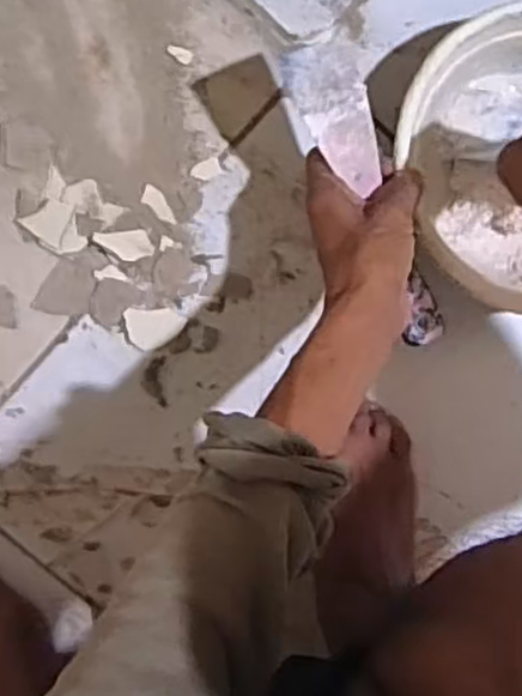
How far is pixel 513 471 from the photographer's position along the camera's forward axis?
0.606 m

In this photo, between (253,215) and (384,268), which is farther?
(253,215)

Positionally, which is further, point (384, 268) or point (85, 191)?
point (85, 191)

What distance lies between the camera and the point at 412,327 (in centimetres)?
53.7

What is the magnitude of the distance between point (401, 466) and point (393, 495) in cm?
2.2

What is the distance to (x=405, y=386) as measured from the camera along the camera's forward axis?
1.992ft

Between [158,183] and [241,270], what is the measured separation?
0.083 meters

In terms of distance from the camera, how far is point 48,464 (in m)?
0.601

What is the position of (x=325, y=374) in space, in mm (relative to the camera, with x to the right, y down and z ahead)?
(33, 14, 433)

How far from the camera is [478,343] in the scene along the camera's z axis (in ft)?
1.949

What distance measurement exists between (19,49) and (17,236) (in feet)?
0.413

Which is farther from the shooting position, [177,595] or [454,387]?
[454,387]

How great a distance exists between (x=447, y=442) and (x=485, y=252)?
14.1 centimetres

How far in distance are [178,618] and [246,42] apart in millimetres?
398

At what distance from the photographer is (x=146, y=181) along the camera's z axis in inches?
23.00

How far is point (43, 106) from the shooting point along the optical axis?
0.575 m

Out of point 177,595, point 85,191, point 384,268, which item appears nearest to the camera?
point 177,595

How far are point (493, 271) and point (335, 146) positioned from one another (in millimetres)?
163

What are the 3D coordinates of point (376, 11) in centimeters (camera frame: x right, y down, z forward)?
(8.2, -23.7, 58.5)

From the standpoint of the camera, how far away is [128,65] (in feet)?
1.894

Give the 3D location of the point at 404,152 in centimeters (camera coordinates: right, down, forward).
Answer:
(9.2, -12.6, 53.4)

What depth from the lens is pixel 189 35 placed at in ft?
1.893

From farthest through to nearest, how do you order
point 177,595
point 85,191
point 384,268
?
point 85,191 > point 384,268 > point 177,595
